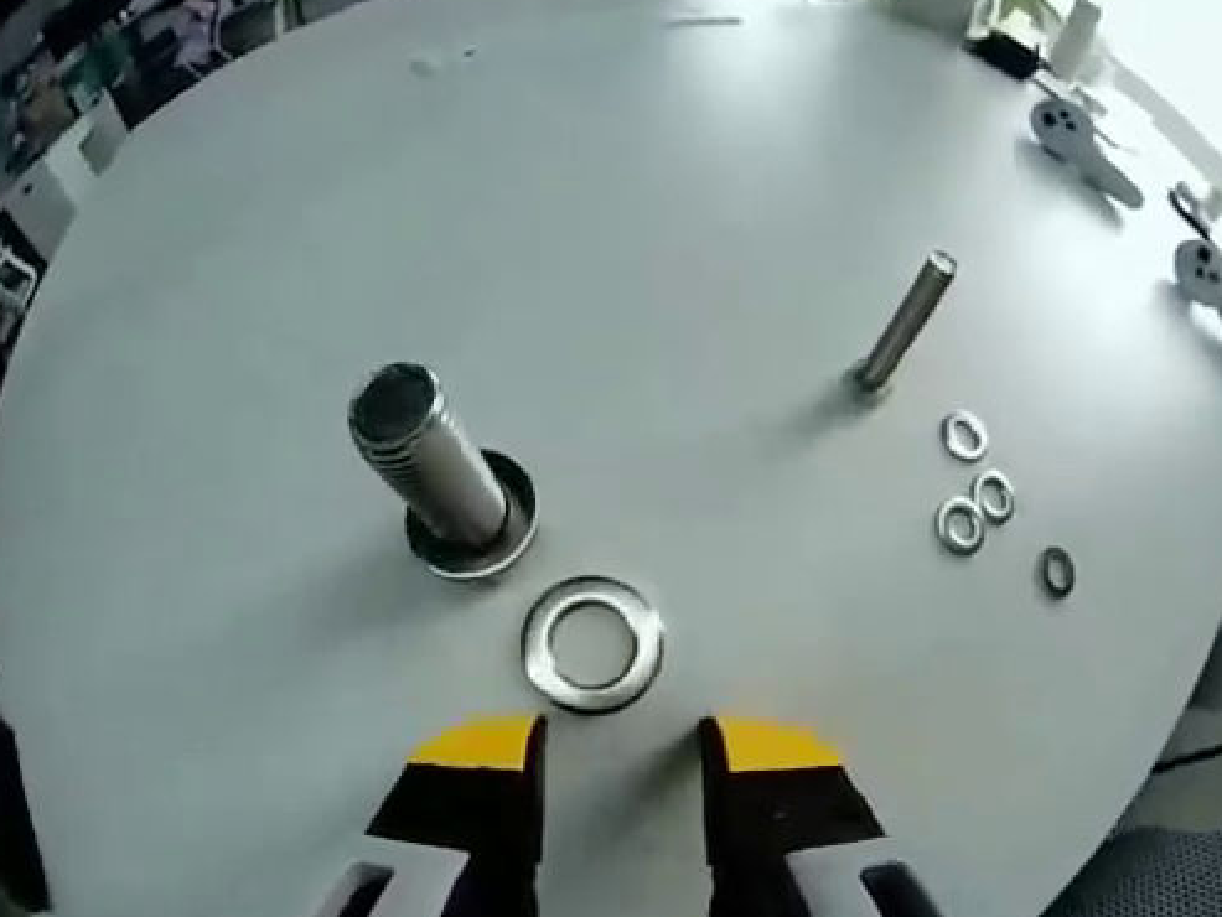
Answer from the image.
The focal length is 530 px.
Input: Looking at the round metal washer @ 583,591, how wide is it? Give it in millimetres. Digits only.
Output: 35
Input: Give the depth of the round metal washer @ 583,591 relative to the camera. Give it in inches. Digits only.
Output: 5.3
